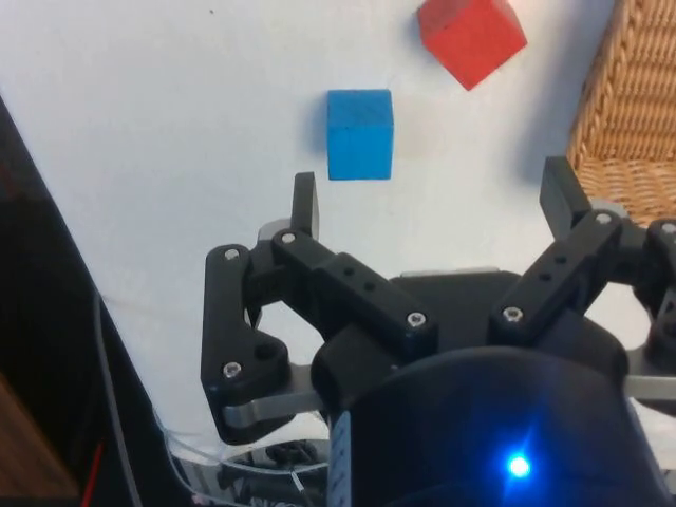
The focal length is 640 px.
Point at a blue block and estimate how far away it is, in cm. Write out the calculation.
Position in the image: (359, 133)
Edges: (359, 90), (359, 180)
Span in the image = 180 - 90 = 90 px
Actual span ≈ 6.8 cm
Distance from the camera = focal length × actual span / span in the image = 640 × 6.8 / 90 = 48.4 cm
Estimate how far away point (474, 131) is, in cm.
52.3
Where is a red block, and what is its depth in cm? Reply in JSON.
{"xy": [472, 36], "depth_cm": 41.3}
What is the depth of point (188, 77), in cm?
49.0
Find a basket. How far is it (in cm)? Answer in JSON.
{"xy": [634, 106], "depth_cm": 48.8}
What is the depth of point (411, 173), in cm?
55.3
